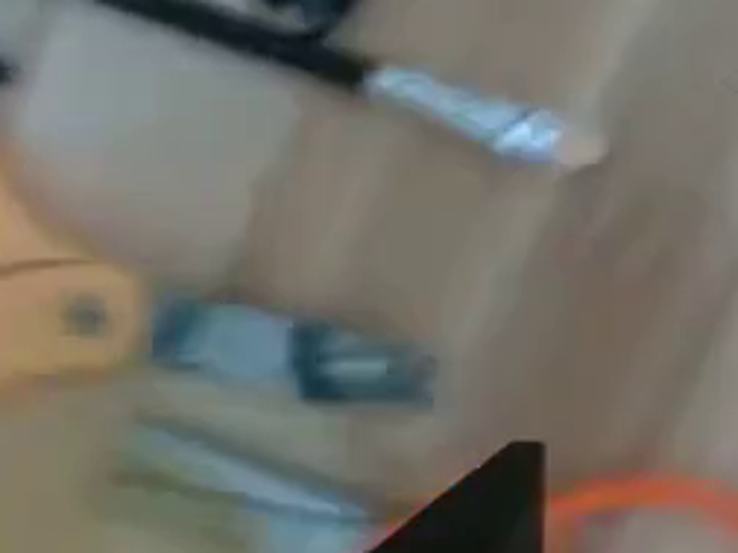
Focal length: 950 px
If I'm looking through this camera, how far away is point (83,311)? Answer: Close to 17.6cm.
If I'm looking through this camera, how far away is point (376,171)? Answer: Close to 16.7cm.
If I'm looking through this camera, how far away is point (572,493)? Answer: Close to 16.0cm.
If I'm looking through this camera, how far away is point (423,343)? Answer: Close to 16.6cm.
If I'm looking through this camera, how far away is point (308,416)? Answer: Close to 17.0cm.
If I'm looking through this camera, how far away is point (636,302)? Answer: Close to 15.8cm.
